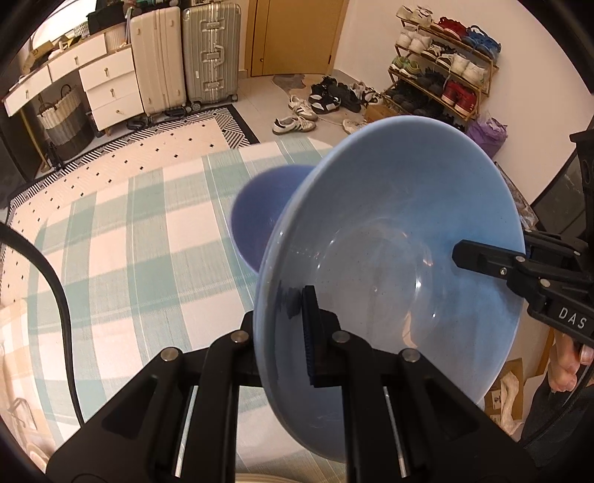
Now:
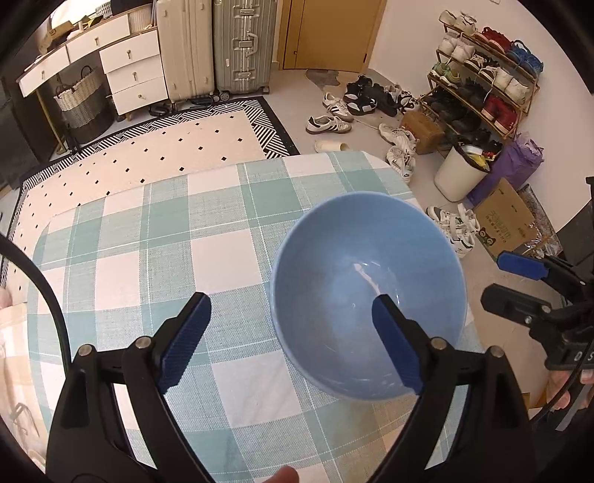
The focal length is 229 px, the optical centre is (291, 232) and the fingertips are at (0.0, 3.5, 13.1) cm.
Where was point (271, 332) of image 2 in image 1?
[228, 275]
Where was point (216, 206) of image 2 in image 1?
[186, 187]
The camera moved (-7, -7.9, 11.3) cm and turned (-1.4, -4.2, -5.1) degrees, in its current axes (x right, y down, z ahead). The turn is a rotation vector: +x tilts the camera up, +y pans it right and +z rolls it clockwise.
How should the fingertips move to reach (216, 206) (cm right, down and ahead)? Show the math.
Match in image 1: (186, 187)
Lens distortion: too large to triangulate
Depth ≈ 35.5 cm
Right of the camera ≈ -12.0 cm
Down from the camera ≈ -4.2 cm
From the fingertips = (right, down, depth) − fingertips = (-12.0, -4.2, 35.5) − (0.0, 3.5, 13.1) = (-12.0, -7.7, 22.4) cm
If I closed now, would that point be between the fingertips? no
